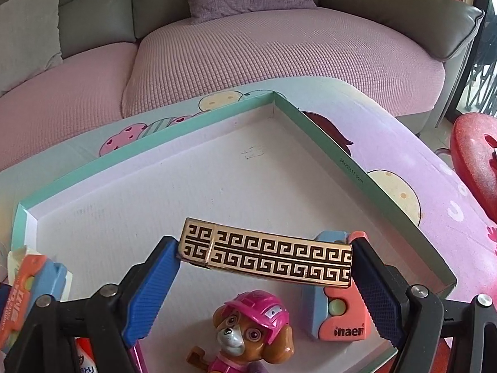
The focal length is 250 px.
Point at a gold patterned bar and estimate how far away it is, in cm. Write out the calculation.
Position in the image: (269, 252)
Endpoints: (262, 277), (269, 233)
Size in pixels = √((269 − 262)² + (277 − 233)²) = 45 px
Actual size ≈ 1.9 cm
Distance = focal length × actual size / size in pixels = 250 × 1.9 / 45 = 10.6 cm
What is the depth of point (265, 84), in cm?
32.6
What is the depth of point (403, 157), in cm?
22.0
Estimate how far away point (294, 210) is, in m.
0.186
